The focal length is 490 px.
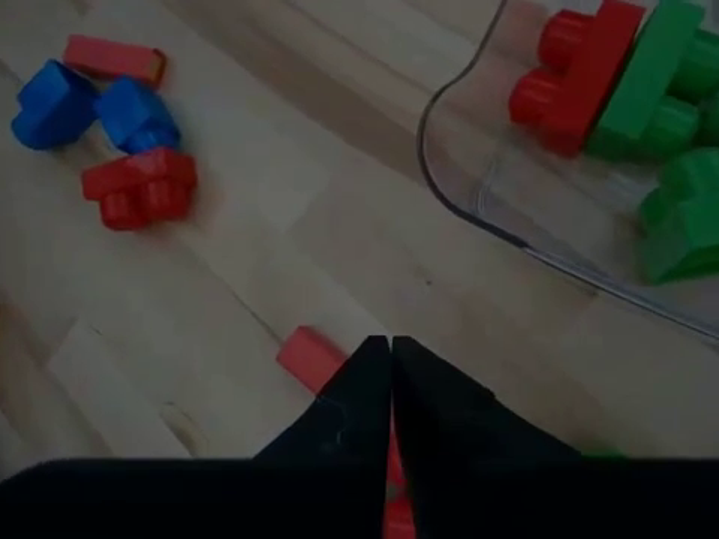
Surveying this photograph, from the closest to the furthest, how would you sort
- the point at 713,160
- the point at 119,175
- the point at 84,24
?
1. the point at 713,160
2. the point at 119,175
3. the point at 84,24

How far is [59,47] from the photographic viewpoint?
361mm

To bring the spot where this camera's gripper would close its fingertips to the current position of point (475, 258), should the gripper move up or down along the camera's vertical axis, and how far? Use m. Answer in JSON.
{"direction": "up", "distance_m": 0.025}

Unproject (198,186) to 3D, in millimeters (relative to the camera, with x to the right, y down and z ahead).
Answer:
(-105, -54, 313)

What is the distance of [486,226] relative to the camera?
26.2cm

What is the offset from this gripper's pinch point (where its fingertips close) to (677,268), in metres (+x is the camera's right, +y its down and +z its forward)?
(0.124, -0.019, 0.094)

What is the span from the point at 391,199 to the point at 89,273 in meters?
0.216

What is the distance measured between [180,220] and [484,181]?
19.1 cm

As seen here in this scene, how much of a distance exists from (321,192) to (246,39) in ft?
0.392

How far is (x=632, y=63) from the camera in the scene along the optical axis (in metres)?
0.216

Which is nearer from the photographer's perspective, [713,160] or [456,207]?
[713,160]

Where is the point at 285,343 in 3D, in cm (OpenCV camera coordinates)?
(-4.2, 4.1, 27.1)

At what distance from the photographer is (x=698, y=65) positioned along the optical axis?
21.3 cm

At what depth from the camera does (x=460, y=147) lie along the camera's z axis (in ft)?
0.886

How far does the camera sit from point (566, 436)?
0.786 feet

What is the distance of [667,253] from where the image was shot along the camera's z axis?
0.201 metres

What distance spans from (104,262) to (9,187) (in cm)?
11.2

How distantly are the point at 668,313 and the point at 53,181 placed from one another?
1.305 feet

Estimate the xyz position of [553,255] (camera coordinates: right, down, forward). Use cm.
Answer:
(9.9, -0.7, 25.1)

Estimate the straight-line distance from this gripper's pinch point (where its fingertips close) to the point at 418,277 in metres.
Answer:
0.162

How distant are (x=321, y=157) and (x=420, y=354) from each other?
0.713 ft

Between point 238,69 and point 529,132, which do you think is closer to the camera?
point 529,132

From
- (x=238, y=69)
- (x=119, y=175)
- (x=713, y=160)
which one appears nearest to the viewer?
(x=713, y=160)

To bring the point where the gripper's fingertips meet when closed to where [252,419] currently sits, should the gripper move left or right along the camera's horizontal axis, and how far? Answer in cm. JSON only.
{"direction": "left", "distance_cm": 7.1}

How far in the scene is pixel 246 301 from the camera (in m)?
0.295

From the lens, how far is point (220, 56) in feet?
1.050

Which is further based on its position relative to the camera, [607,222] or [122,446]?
[122,446]
